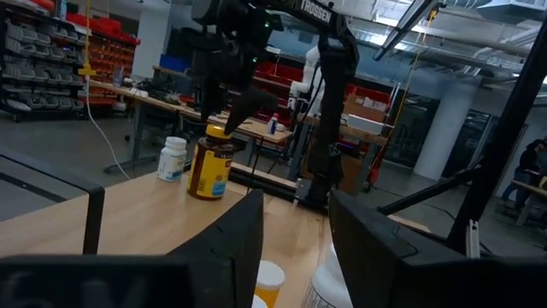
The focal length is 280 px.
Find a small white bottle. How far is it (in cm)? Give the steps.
Pixel: (173, 152)
Edge pixels: (168, 180), (176, 136)
Apparent size = sqrt((176 - 168)^2 + (180 - 136)^2) = 45 px
True size ≈ 9.1 cm
Depth = focal length * true size / apparent size = 280 * 9.1 / 45 = 56.6 cm
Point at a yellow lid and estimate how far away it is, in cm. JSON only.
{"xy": [215, 131], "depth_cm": 51.5}
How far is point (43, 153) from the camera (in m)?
2.58
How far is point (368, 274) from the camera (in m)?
0.07
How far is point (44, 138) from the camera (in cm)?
297.9
